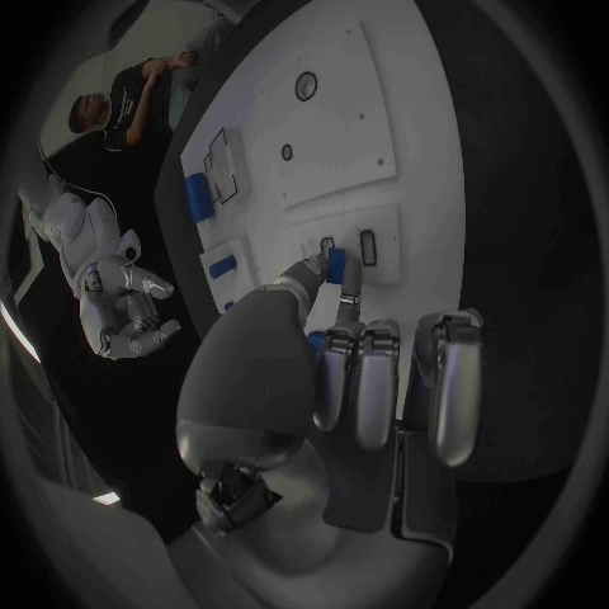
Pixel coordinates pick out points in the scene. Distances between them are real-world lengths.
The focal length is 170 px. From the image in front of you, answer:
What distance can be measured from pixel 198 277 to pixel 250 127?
320 mm

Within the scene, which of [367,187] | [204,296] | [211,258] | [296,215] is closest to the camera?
[367,187]

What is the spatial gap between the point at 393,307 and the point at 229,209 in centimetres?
22.9

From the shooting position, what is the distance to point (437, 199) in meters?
0.093

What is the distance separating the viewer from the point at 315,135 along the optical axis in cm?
11.3

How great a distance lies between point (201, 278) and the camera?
1.172 ft

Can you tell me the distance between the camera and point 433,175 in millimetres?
88

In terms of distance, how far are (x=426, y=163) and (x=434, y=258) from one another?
57 millimetres

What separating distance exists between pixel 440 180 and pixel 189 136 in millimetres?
374

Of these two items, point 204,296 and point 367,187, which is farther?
point 204,296

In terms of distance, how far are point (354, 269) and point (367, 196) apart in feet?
0.159

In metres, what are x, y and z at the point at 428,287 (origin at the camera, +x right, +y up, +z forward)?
(0.098, 0.012, 0.120)

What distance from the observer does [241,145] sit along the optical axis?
0.518ft

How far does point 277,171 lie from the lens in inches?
5.68

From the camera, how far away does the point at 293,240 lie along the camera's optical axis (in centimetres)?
16.7

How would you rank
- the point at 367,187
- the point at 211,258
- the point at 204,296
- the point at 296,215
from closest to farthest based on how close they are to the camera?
the point at 367,187 → the point at 296,215 → the point at 211,258 → the point at 204,296

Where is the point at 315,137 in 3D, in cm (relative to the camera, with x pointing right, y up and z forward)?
(0.6, 10.8, 11.4)

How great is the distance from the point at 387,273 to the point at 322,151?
9.4 cm

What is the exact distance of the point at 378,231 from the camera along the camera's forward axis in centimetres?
11.9

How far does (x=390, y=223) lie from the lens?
11.3 cm

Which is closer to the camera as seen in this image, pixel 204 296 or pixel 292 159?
pixel 292 159

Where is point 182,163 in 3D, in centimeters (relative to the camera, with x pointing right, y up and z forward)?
(-24.5, 22.0, 23.5)
